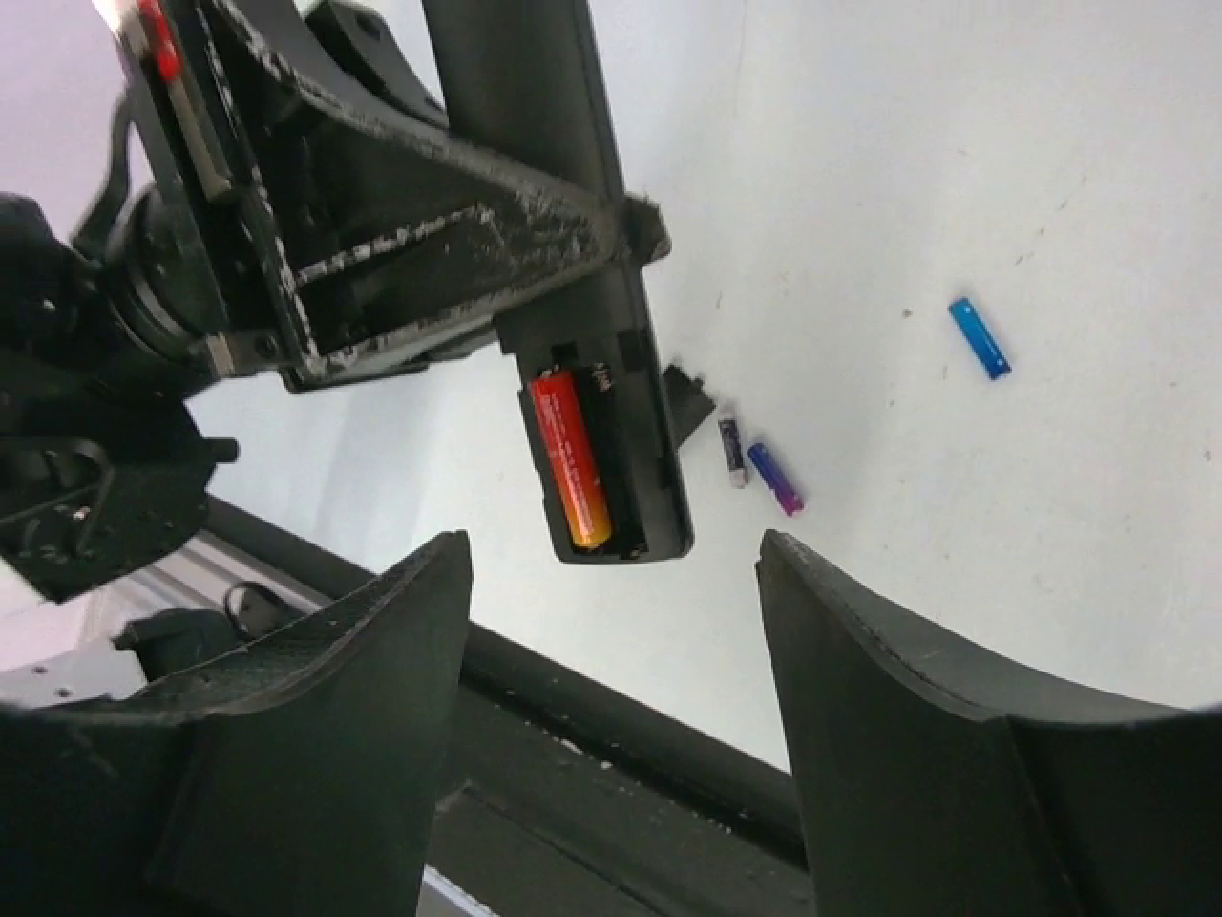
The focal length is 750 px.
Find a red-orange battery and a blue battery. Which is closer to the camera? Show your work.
Red-orange battery: pixel (554, 392), depth ~ 17.9 cm
Blue battery: pixel (965, 314), depth ~ 36.7 cm
Compare the depths: 17.9 < 36.7
Closer to the camera: red-orange battery
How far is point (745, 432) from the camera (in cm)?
42.2
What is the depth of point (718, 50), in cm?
45.3
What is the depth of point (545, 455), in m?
0.188
